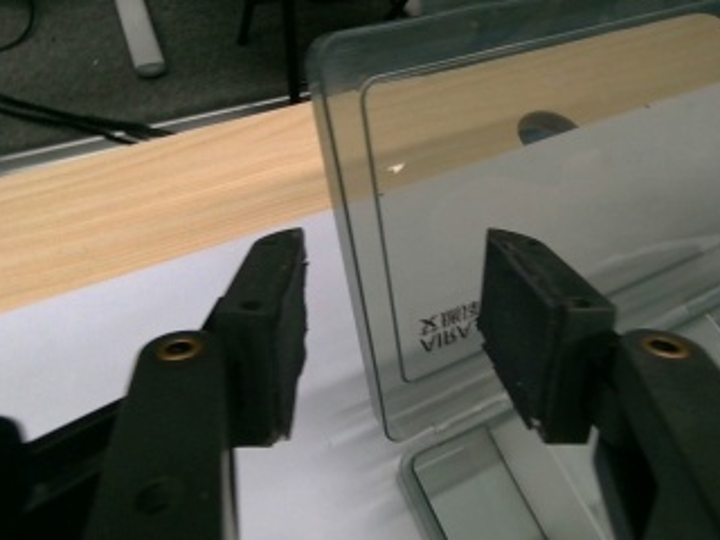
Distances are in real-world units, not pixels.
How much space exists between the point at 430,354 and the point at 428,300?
2.2 centimetres

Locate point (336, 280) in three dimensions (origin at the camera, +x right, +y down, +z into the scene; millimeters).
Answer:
(-12, 5, 243)

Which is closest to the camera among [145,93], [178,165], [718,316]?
[718,316]

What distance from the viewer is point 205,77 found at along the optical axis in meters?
1.216

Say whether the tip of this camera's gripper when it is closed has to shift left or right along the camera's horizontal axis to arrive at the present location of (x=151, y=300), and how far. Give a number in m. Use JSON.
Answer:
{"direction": "left", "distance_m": 0.107}

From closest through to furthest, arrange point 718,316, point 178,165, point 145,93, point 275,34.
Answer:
point 718,316, point 178,165, point 145,93, point 275,34

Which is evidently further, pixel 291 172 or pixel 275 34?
pixel 275 34

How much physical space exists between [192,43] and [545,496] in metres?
1.364

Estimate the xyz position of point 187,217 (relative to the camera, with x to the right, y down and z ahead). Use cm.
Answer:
(-9.7, -3.0, 27.5)

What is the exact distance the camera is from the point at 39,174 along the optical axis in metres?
0.277

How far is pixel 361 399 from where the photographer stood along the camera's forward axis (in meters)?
0.216

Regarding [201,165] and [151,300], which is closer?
[151,300]

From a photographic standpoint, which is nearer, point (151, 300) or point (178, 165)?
point (151, 300)

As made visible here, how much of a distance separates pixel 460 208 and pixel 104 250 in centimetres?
19.6

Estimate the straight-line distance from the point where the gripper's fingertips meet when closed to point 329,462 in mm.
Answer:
121

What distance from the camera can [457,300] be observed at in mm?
171

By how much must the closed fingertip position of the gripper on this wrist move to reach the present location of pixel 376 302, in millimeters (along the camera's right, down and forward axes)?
(-5, 9, 46)

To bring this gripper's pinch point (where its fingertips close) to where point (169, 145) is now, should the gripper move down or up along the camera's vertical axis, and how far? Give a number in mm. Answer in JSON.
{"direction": "up", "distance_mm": 78}

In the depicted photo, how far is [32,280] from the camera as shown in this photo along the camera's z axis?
0.247 meters

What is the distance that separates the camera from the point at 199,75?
121.6cm

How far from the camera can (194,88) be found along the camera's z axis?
1.192 metres

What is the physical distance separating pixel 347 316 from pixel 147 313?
9.2 centimetres

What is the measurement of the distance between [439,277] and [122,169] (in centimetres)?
21.4

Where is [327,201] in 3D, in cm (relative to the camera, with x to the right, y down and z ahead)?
(-1.9, -4.1, 29.1)

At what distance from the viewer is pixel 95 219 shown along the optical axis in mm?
267

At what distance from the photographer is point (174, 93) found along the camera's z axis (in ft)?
3.859
